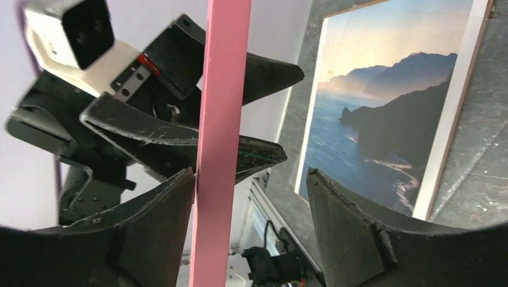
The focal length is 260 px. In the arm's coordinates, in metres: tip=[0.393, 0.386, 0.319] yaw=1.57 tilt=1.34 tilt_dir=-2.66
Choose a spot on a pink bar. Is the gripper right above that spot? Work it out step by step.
Pink bar: at (226, 130)
Spot straight below the gripper: (499, 177)
Offset right in the picture ≈ 0.014 m (as if seen from straight overhead; perspective puts the point's pixel left of the landing spot)
Offset up in the picture ≈ 0.021 m
Picture right, in the arm's axes = (cos(yaw), sin(yaw)) = (cos(1.57), sin(1.57)) = (0.001, 1.000)
Picture up, in the arm's axes = (-sin(yaw), cos(yaw)) = (-1.000, 0.001)
Move = offset right × picture right + offset up × picture up = 0.014 × (0.001, 1.000) + 0.021 × (-1.000, 0.001) = (-0.021, 0.014) m
Target = tip + move = (0.393, 0.386) + (-0.021, 0.014) = (0.372, 0.400) m
Distance to move = √((-0.021)² + 0.014²) = 0.025 m
Lined up (within 0.02 m)? 0.025 ≥ 0.02, so no
